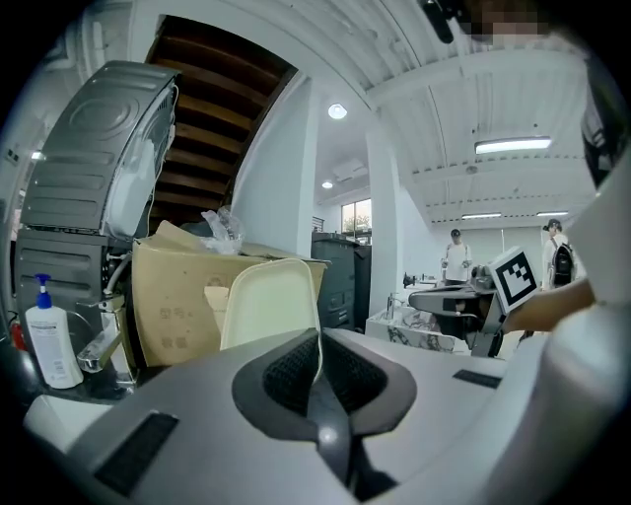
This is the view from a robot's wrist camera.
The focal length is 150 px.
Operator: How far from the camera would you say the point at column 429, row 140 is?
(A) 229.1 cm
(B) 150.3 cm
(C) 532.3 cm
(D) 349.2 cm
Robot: (B)
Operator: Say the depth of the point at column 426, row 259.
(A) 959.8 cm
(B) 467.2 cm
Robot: (B)
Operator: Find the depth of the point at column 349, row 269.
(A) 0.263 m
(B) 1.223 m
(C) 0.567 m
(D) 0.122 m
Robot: (B)
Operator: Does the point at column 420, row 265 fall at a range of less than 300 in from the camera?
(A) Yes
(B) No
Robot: (A)
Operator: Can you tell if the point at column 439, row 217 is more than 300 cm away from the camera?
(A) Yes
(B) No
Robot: (A)
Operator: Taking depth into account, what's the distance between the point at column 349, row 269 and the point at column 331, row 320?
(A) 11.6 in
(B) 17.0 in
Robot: (B)
